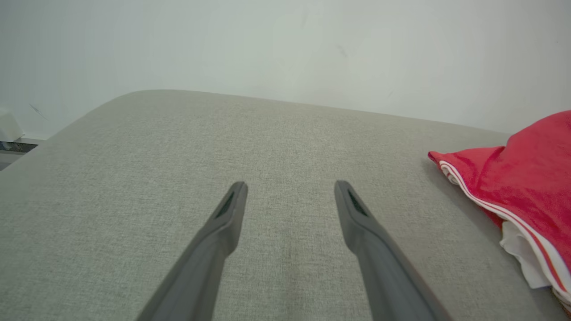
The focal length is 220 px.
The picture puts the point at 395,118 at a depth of 16.2 in.
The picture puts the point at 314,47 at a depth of 21.3 in.
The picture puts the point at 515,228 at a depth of 7.7 in.
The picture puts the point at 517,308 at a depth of 6.2 in.
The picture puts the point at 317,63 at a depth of 22.2 in.
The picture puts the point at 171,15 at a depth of 19.8 in.
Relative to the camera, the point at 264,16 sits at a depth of 19.9 in.
